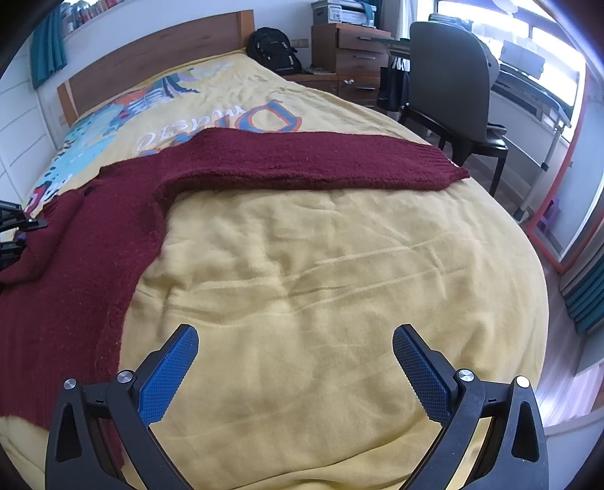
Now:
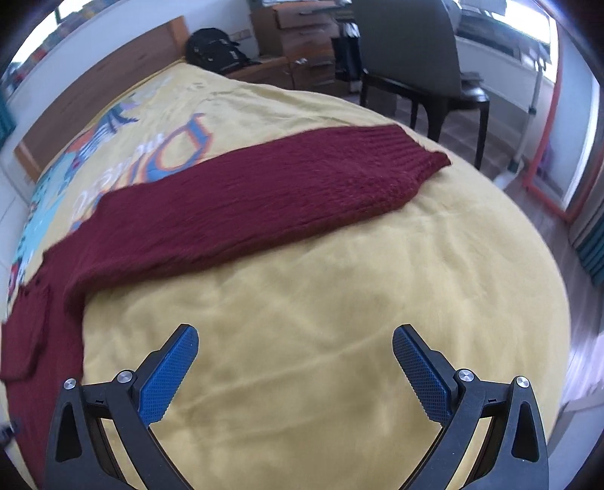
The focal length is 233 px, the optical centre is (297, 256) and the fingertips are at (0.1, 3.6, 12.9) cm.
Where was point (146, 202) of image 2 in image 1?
[254, 142]
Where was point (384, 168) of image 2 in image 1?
[430, 167]
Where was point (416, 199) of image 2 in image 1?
[446, 189]
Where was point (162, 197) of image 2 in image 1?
[271, 143]
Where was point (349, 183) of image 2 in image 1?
[411, 169]
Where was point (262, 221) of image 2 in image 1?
[362, 172]
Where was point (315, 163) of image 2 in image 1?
[388, 154]
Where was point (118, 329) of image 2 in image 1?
[223, 220]
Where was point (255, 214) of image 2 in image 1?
[357, 168]
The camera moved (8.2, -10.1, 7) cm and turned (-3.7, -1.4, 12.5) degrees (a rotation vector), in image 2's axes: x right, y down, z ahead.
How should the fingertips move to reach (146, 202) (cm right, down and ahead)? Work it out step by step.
In image 1: (254, 142)
Lens distortion: too large to triangulate
Depth ≈ 21.4 cm
Right of the camera ≈ -16.7 cm
Down from the camera ≈ -6.1 cm
Offset = (right, down, depth) - fingertips = (-16.7, -6.1, 21.4) - (0.1, 3.6, 12.9) = (-16.8, -9.7, 8.5) cm
Between the fingers? no
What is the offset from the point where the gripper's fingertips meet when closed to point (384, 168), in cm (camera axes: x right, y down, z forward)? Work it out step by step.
In image 1: (430, 167)
Lens distortion: too large to triangulate
Depth ≈ 18.7 cm
Right of the camera ≈ 7.8 cm
Down from the camera ≈ -8.0 cm
Offset = (right, down, depth) - fingertips = (7.8, -8.0, 18.7) - (0.1, 3.6, 12.9) = (7.7, -11.6, 5.8) cm
Between the fingers? no
